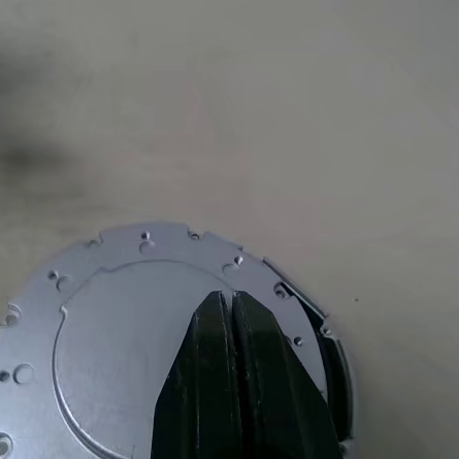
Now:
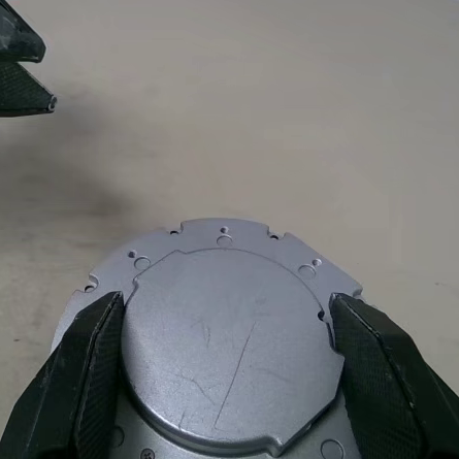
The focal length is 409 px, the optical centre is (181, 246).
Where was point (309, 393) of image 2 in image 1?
[168, 336]
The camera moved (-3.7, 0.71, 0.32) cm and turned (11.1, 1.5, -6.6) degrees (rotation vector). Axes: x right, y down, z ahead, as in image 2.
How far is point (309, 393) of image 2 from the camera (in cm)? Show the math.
Match in image 1: (168, 336)
Lens distortion: small
With the camera's turn undone = (168, 336) rotated by (-11.1, -1.5, 6.6) degrees = (140, 421)
Parallax in x = 140 - 309 = -169 px
Pixels from centre = 140 - 181 = -41 px
Depth = (focal length · move right - pixels from centre · move ahead) / parallax = (409 · (-3.7) - (-41) · 0.32) / (-169) = (-1513.3 - (-13.12)) / (-169) = -1500.18 / (-169) = 8.9 cm
